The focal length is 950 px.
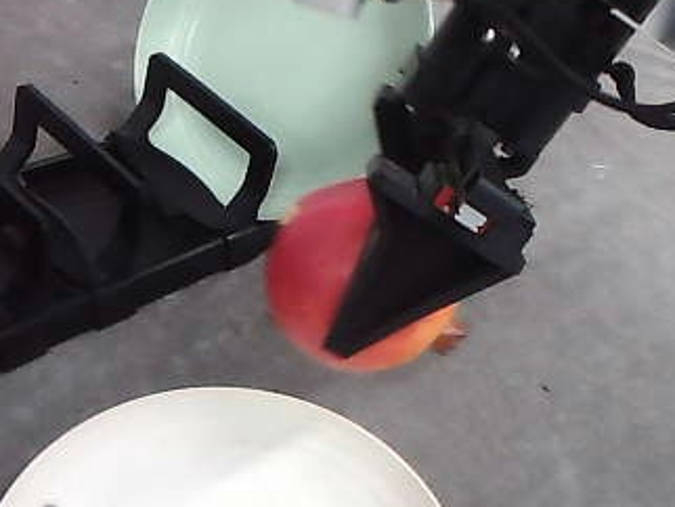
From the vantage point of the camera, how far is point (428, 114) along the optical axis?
1.171ft

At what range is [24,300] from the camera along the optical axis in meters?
0.486

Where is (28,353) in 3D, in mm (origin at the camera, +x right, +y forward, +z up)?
(-151, 481, -49)

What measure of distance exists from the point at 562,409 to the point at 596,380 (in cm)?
4.1

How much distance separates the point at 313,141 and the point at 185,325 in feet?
0.455

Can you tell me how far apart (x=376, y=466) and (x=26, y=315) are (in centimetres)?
18.6

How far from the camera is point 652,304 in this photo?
646 mm

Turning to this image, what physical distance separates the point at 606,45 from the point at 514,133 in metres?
0.044

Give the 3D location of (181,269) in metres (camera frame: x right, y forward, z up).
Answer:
(-0.087, 0.539, -0.009)

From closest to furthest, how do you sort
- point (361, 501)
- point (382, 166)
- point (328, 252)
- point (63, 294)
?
point (382, 166) < point (328, 252) < point (361, 501) < point (63, 294)

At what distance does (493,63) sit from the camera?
34.0 cm

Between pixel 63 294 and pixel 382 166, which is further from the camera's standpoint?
pixel 63 294

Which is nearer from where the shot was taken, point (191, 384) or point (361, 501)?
point (361, 501)

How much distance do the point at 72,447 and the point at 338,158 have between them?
0.235m

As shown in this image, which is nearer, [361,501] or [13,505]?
[13,505]

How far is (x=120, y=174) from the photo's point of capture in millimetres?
492

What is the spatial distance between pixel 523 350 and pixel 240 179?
203 millimetres

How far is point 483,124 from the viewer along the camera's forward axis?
347mm

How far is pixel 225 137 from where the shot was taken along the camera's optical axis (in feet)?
1.961

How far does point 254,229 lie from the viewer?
0.569 metres

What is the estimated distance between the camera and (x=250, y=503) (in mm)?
445

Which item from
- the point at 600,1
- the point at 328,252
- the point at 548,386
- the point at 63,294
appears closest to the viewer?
the point at 600,1

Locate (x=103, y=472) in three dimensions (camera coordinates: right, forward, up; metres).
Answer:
(-0.103, 0.429, -0.098)
